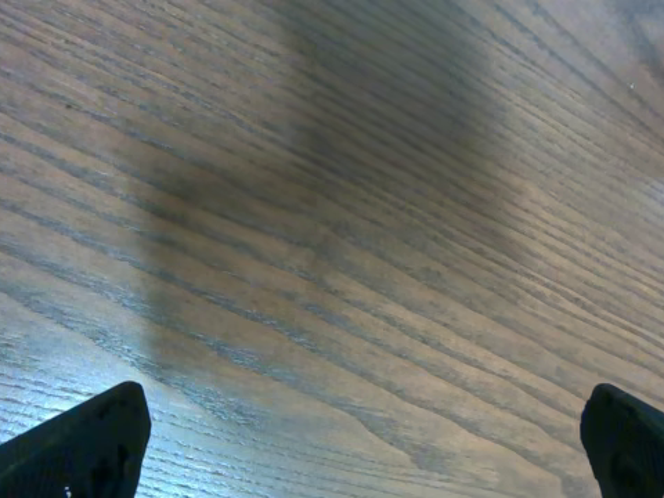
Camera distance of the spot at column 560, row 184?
20.8 cm
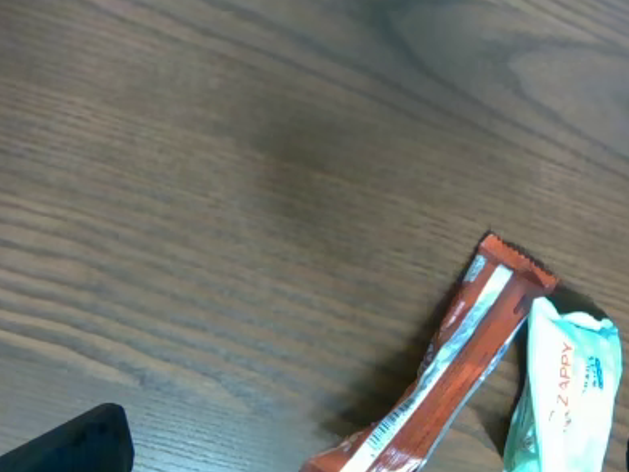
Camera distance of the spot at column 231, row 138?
31.2 cm
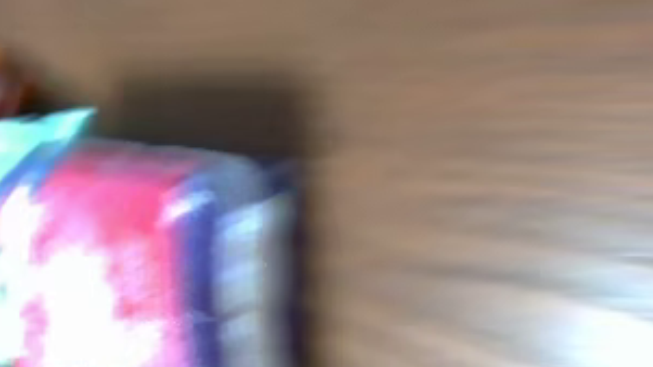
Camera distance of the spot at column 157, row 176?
23.7 cm
